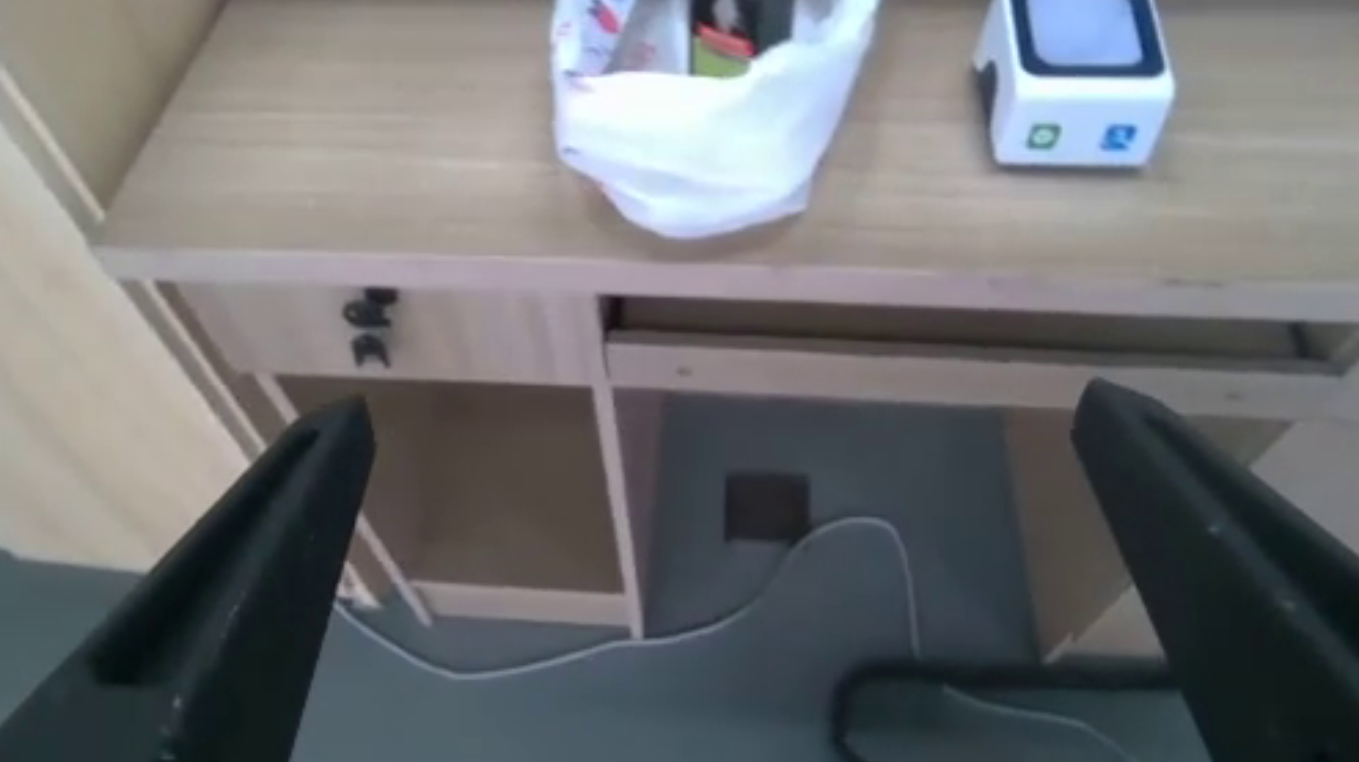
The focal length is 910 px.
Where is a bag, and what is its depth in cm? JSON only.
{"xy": [700, 149], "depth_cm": 49.7}
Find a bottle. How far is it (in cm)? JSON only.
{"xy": [724, 45], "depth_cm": 58.7}
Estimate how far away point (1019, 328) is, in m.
0.604
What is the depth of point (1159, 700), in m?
1.117
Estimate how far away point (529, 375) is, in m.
0.674
